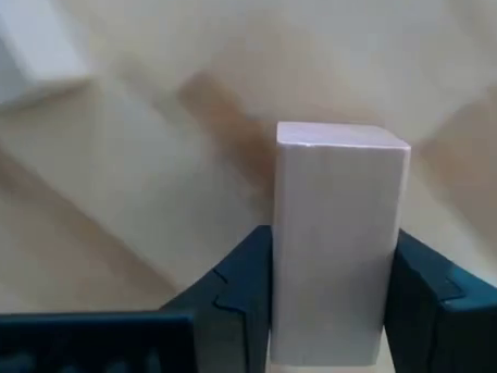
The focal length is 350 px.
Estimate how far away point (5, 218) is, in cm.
10.5
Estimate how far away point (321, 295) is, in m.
0.085
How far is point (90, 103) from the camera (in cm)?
9.9
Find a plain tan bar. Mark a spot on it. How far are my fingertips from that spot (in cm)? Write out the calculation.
Where the fingertips would meet: at (322, 238), depth ≈ 10.9 cm
Plain tan bar: at (343, 200), depth ≈ 7.9 cm
Forward = object depth - fingertip depth = 7.9 - 10.9 = -3.0 cm
Right of the fingertips ≈ 0.2 cm
Down from the fingertips ≈ -1.3 cm
Distance = √(forward² + right² + down²) = √((-3.0)² + 0.2² + (-1.3)²) = 3.3 cm
